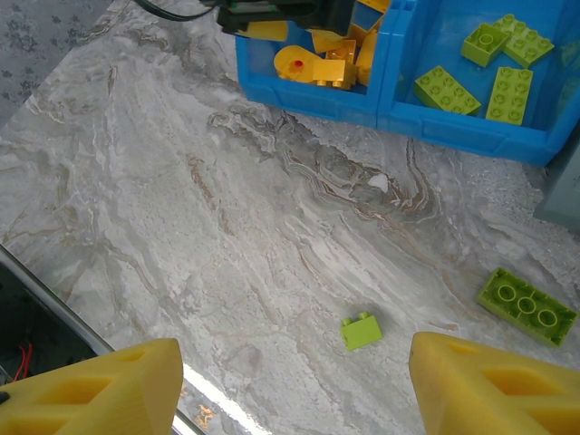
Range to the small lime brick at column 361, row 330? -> 11.4 inches
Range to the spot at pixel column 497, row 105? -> 13.4 inches
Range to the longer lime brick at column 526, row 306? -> 11.2 inches
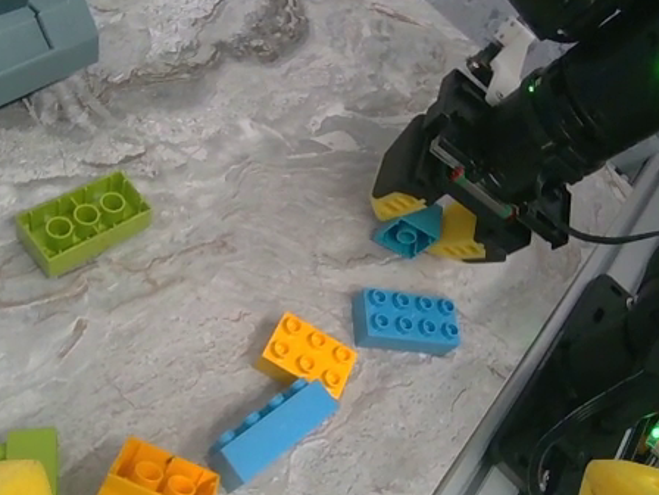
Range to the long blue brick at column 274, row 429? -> 10.8 inches
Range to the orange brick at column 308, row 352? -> 12.4 inches
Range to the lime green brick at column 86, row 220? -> 12.4 inches
